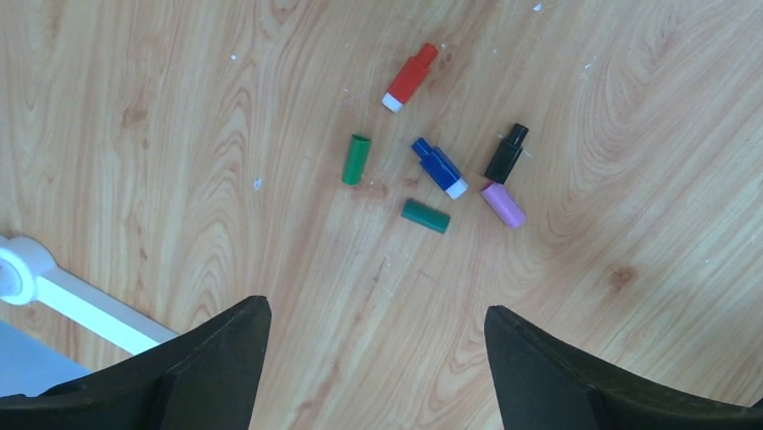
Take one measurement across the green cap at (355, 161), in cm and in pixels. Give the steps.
True span ≈ 3.1 cm
Edge pixels: (350, 184), (362, 136)
Span in pixels = √((362 − 350)² + (184 − 136)²) = 49 px
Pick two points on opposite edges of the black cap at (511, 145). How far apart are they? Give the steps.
True span ≈ 3.3 cm
Edge pixels: (493, 180), (522, 125)
Span in pixels = √((522 − 493)² + (180 − 125)²) = 62 px
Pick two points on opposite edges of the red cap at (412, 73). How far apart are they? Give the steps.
True span ≈ 3.4 cm
Edge pixels: (394, 97), (434, 46)
Span in pixels = √((434 − 394)² + (97 − 46)²) = 65 px
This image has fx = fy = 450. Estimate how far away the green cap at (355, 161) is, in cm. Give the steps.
Distance from the camera = focal length × true span / span in pixels = 450 × 3.1 / 49 = 28.5 cm
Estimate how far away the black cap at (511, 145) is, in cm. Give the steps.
Distance from the camera = focal length × true span / span in pixels = 450 × 3.3 / 62 = 24.0 cm
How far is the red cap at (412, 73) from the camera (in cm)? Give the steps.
Distance from the camera = focal length × true span / span in pixels = 450 × 3.4 / 65 = 23.5 cm
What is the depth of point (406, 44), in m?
0.253
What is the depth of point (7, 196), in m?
0.392
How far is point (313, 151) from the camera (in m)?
0.295
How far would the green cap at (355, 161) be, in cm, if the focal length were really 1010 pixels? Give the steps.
Distance from the camera = focal length × true span / span in pixels = 1010 × 3.1 / 49 = 63.9 cm
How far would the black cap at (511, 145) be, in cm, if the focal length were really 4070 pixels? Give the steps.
Distance from the camera = focal length × true span / span in pixels = 4070 × 3.3 / 62 = 216.6 cm
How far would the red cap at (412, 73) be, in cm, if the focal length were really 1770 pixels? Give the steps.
Distance from the camera = focal length × true span / span in pixels = 1770 × 3.4 / 65 = 92.6 cm
